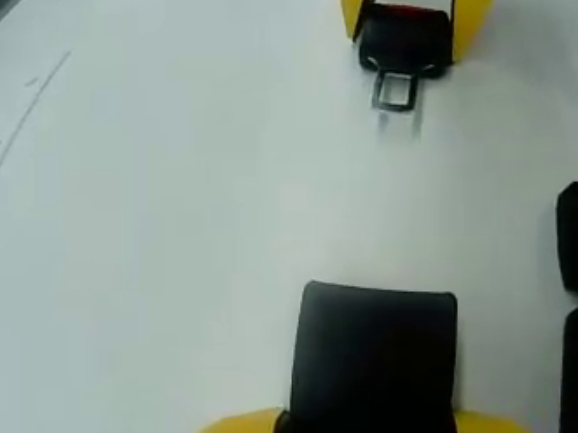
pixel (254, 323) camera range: 0.141m
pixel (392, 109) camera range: 0.173m
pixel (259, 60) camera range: 0.214m
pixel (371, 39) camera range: 0.179m
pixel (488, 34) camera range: 0.196m
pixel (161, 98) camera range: 0.216m
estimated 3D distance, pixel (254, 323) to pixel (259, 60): 0.156m
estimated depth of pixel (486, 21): 0.203m
